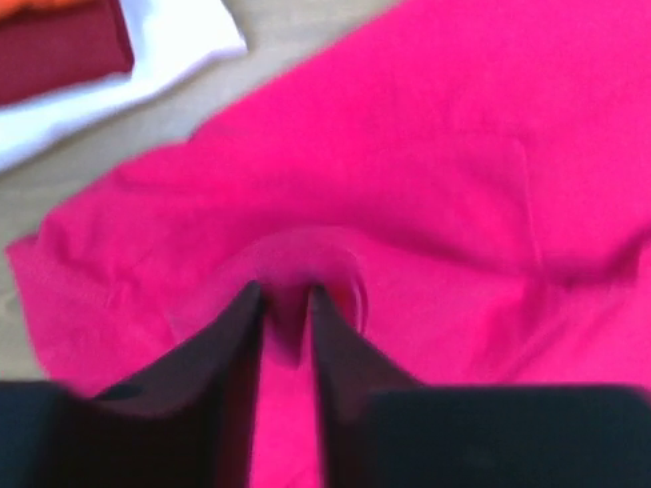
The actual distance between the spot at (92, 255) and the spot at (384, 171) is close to 146 mm.
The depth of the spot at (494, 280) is 239 mm.
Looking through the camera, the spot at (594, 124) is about 221 mm away.
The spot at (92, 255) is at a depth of 249 mm.
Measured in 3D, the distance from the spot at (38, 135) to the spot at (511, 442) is 240 mm.
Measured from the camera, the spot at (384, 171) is 239 mm away.
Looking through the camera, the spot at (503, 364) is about 248 mm away.
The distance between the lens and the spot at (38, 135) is 221 mm.
